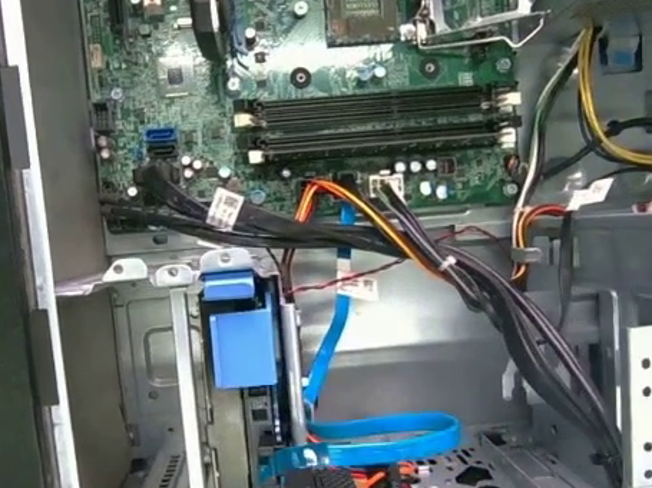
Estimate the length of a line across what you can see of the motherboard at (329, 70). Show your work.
True span ≈ 24.4 cm
Edges: (89, 70), (513, 70)
Span in the image = 513 − 89 = 424 px
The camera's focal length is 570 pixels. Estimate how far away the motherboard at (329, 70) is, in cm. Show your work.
Distance from the camera = focal length × true span / span in the image = 570 × 24.4 / 424 = 32.8 cm
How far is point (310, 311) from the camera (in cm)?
35.5
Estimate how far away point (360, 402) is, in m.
0.362
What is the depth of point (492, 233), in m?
0.344
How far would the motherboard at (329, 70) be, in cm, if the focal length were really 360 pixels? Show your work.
Distance from the camera = focal length × true span / span in the image = 360 × 24.4 / 424 = 20.7 cm
